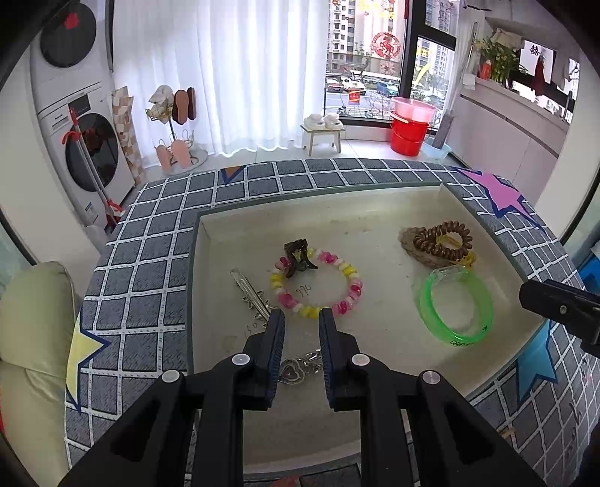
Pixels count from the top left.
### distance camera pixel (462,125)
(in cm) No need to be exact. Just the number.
137

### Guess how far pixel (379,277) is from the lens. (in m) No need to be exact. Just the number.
0.19

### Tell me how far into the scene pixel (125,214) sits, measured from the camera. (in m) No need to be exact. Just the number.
0.25

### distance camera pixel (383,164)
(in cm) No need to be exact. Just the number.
33

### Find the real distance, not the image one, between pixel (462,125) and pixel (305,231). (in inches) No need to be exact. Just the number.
82

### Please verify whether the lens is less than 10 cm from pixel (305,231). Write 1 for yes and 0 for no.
0

